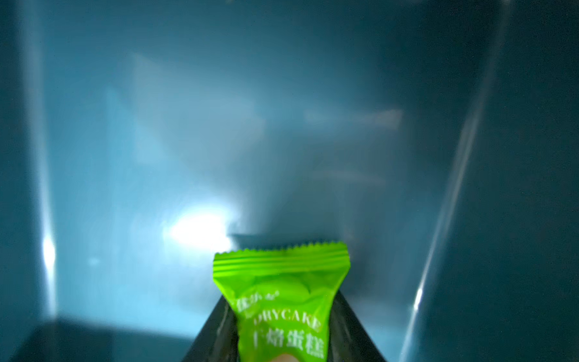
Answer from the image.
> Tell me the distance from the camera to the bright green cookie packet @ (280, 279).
78 millimetres
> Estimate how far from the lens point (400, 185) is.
96 millimetres
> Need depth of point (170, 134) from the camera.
89 millimetres
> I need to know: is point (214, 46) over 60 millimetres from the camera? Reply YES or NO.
YES
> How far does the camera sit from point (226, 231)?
98 millimetres
